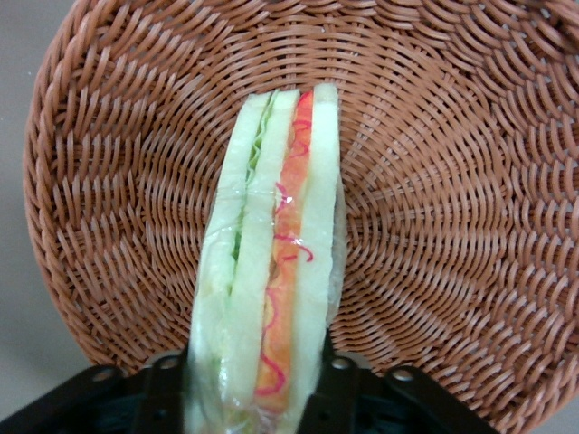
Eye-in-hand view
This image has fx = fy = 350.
How much distance separates the camera from the sandwich at pixel 272,272? Answer: 12.1 centimeters.
Need the farther of point 316,155 and point 379,284 from the camera. Answer: Point 379,284.
Please report how much more distance separates the camera from point 11,207 than from point 442,42. Answer: 7.6 centimeters.
I'd like the distance from the camera to point 386,84. Answer: 18.0 centimeters.
Range to point 385,248? Answer: 20.5 centimeters.
Tell me the distance between point 379,284 and point 11,207. Answer: 25.5 centimeters.
Distance of point 127,212 from the lens? Answer: 21.7 centimeters.
For the log: distance between the sandwich at pixel 272,272 and point 386,84? Answer: 12.0 centimeters.
